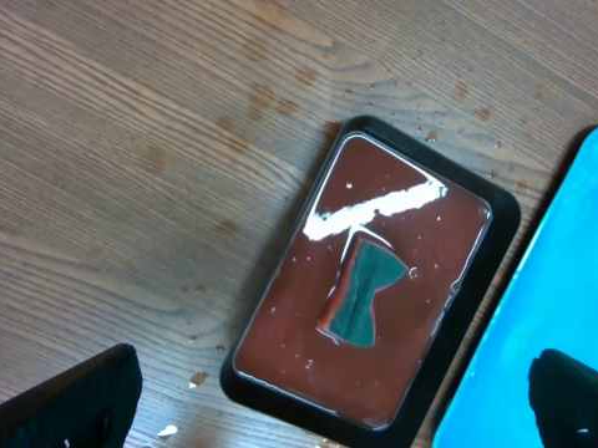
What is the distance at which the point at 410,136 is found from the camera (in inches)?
15.04

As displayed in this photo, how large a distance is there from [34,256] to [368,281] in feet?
0.963

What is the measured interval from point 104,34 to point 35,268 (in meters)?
0.210

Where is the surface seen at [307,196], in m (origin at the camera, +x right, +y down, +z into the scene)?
(0.008, -0.026, 0.378)

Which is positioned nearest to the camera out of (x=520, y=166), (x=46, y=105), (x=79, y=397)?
(x=79, y=397)

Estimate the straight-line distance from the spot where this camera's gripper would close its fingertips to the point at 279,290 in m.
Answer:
0.287

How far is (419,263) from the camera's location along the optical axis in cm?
38.7

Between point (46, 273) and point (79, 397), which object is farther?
point (46, 273)

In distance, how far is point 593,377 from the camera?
71 millimetres

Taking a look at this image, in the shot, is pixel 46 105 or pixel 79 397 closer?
pixel 79 397

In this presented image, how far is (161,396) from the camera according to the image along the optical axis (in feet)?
1.247

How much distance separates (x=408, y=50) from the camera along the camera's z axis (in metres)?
0.379

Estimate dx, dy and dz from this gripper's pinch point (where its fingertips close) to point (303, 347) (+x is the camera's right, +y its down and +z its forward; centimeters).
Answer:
(-0.3, 8.3, 28.8)

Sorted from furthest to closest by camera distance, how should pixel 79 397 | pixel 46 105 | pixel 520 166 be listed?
pixel 520 166 > pixel 46 105 > pixel 79 397

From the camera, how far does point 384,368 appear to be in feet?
1.278

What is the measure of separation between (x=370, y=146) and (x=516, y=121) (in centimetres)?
15.5

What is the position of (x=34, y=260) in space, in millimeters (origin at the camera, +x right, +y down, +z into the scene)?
(-226, 32, 367)

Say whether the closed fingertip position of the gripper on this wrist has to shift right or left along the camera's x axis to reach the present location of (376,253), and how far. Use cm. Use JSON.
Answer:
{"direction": "right", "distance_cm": 6.5}

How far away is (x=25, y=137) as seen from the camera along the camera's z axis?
1.188 ft

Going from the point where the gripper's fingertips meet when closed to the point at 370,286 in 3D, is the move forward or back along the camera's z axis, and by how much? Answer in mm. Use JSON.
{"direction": "forward", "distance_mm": 287}

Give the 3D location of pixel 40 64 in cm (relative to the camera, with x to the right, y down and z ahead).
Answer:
(-21.6, -13.5, 36.0)

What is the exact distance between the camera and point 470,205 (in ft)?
1.267

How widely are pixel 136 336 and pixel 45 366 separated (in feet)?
0.260

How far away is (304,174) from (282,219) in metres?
0.047

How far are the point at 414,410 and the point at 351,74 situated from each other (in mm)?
328

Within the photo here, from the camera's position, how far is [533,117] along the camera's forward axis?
0.390 metres

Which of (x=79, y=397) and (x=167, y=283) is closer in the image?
(x=79, y=397)
